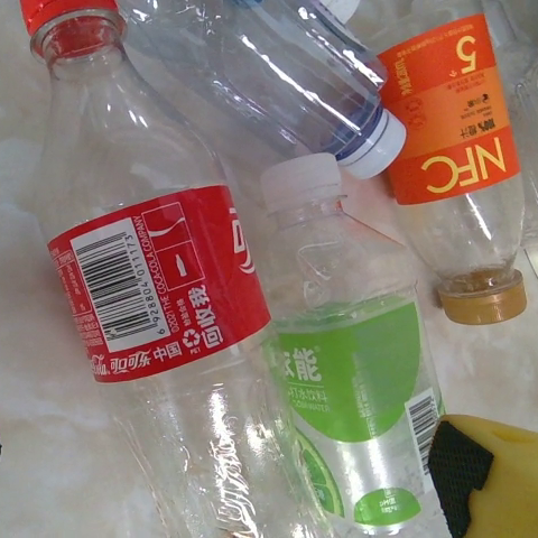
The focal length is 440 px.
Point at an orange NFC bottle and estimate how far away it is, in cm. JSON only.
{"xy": [456, 184], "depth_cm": 20.6}
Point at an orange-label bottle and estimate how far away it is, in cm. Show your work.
Location: (444, 89)
Edges: (422, 34), (460, 194)
Apparent size = √((460 - 422)² + (194 - 34)²) = 164 px
Actual size ≈ 7.5 cm
Depth = focal length · actual size / apparent size = 440 · 7.5 / 164 = 20.1 cm
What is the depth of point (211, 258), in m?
0.124
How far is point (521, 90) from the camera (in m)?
0.231
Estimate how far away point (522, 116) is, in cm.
23.0
